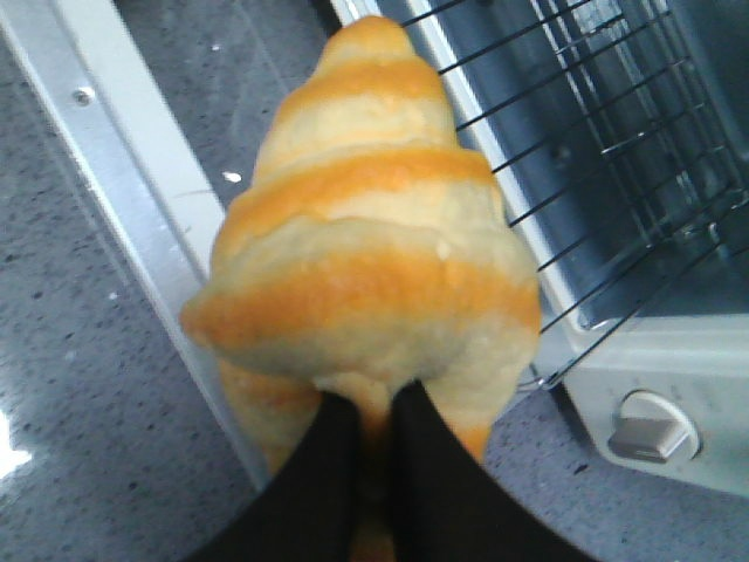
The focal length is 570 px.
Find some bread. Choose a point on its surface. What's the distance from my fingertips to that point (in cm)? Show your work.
Where the fingertips would meet: pixel (382, 424), depth ≈ 11.7 cm
Bread: pixel (370, 269), depth ≈ 10.2 cm
Forward = object depth − fingertip depth = 10.2 − 11.7 = -1.5 cm
Right of the fingertips ≈ -0.2 cm
Down from the fingertips ≈ -3.2 cm
Distance = √(forward² + right² + down²) = √((-1.5)² + (-0.2)² + (-3.2)²) = 3.5 cm
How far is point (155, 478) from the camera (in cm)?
24.0
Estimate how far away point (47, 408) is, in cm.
22.5
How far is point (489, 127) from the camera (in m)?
0.285
